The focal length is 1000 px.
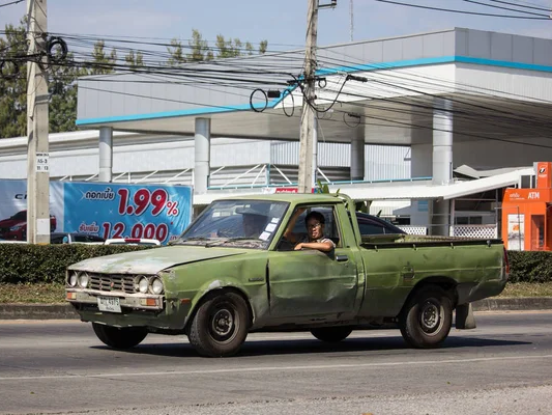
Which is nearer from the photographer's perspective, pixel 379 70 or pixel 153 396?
pixel 153 396

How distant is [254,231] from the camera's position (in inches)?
442

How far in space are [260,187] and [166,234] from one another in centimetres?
1437

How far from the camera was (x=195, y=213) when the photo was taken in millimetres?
56032

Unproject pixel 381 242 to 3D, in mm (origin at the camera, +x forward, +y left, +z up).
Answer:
(13124, -1390, -456)

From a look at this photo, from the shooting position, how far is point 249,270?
34.8 feet

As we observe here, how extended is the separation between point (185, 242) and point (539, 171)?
27.4m

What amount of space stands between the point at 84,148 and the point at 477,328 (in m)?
62.8

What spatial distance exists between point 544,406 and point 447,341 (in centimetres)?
558

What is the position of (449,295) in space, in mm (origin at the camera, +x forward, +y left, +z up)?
(12532, -2186, -1100)

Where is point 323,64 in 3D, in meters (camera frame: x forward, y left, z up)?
(46.14, -2.20, 6.58)

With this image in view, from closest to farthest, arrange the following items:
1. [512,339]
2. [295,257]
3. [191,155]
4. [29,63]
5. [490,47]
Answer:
[295,257] → [512,339] → [29,63] → [490,47] → [191,155]

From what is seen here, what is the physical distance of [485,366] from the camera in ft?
34.9

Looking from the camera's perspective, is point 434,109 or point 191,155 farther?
point 191,155

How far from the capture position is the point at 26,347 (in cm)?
1193

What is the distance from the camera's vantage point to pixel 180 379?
29.4 feet

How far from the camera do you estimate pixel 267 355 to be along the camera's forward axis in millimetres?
11243

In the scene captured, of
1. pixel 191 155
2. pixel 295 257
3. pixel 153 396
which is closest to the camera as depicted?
pixel 153 396

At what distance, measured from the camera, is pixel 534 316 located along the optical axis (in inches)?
793

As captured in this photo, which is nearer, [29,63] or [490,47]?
[29,63]

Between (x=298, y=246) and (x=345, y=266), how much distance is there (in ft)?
2.08

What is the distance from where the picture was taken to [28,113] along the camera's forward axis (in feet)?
73.8

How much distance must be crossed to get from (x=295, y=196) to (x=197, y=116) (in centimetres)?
4070
